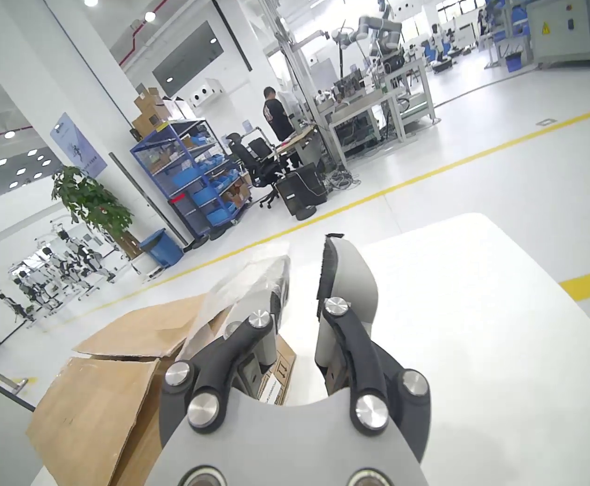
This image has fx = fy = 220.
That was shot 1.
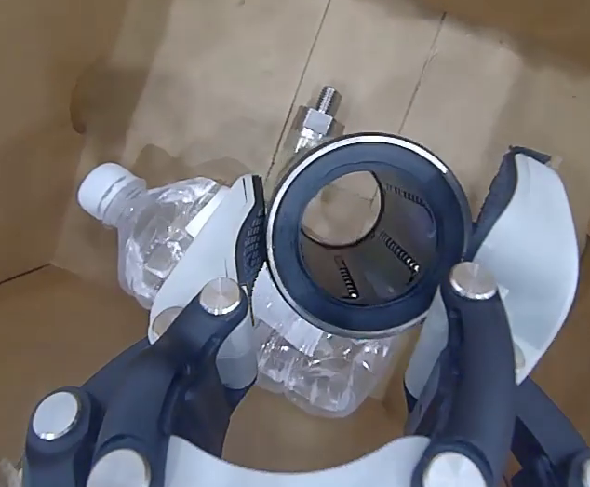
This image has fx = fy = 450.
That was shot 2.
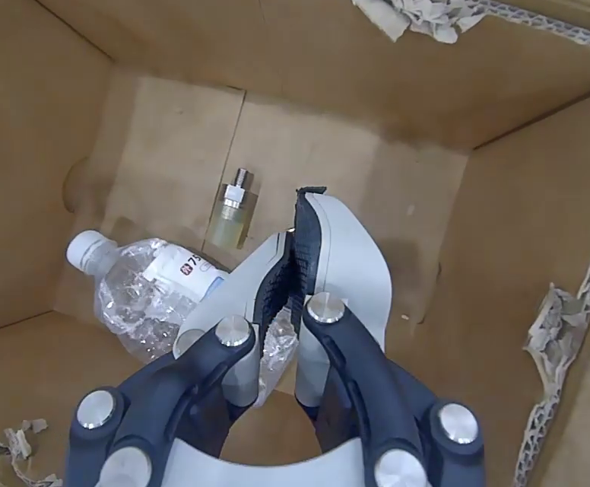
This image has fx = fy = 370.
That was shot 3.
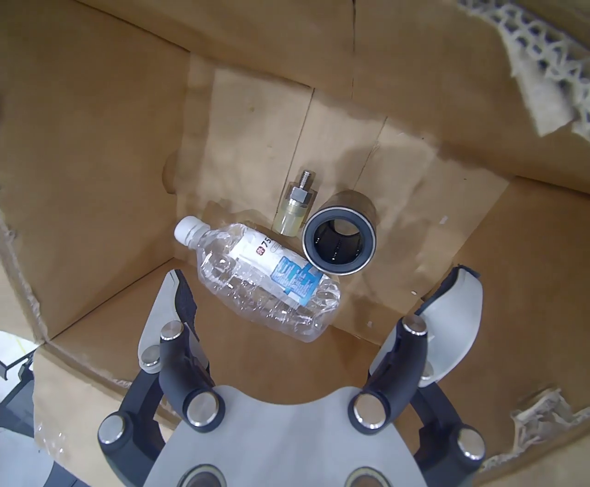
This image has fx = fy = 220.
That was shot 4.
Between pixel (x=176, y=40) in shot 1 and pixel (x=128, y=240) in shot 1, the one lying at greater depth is pixel (x=176, y=40) in shot 1.
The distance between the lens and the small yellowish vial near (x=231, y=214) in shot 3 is 0.9 ft.
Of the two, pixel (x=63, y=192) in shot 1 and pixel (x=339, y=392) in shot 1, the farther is pixel (x=63, y=192) in shot 1.
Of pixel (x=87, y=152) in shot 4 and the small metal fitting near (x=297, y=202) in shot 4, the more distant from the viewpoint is the small metal fitting near (x=297, y=202) in shot 4.
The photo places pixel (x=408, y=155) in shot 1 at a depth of 7.8 ft.
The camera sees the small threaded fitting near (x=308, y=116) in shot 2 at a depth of 0.8 ft.
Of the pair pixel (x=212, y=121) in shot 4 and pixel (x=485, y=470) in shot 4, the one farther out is pixel (x=212, y=121) in shot 4.
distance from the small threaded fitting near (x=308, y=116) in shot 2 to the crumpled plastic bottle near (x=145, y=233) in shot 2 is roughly 0.3 ft
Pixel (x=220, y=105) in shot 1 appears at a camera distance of 16.7 ft.
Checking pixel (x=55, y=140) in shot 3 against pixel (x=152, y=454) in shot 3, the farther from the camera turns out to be pixel (x=55, y=140) in shot 3.
